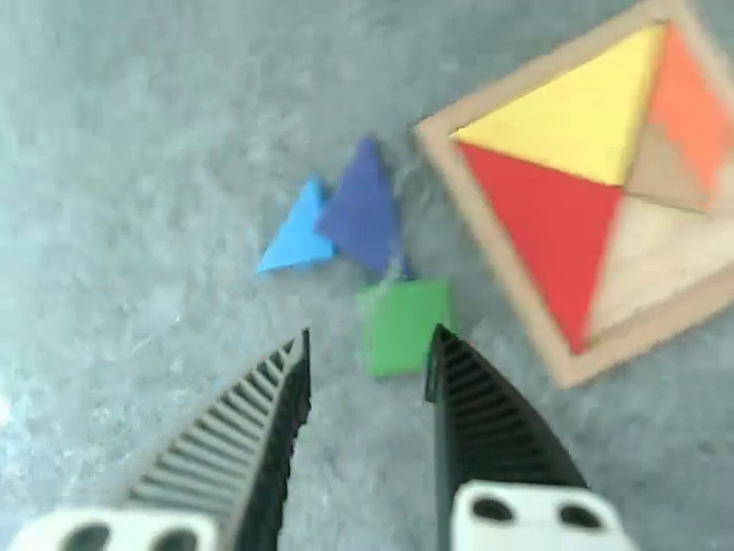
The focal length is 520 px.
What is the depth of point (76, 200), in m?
0.202
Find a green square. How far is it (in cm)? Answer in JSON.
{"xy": [400, 325], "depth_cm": 19.0}
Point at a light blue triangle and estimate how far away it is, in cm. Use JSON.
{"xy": [296, 227], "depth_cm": 19.8}
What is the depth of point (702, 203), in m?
0.195
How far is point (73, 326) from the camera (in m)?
0.205
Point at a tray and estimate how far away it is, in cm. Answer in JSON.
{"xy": [677, 323], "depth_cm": 20.0}
